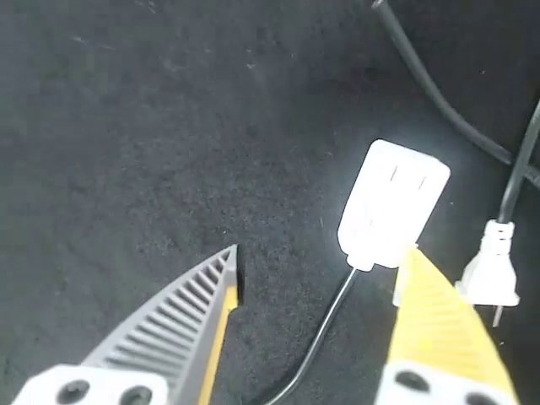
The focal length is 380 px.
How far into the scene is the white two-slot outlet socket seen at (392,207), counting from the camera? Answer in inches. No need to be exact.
6in.

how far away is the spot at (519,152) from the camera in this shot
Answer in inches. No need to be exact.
6in.

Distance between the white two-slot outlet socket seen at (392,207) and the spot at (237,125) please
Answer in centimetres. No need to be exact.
8cm.

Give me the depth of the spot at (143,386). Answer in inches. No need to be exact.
3in.

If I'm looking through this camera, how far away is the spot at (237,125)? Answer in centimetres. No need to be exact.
17cm.

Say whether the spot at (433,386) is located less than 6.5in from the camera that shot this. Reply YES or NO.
YES.

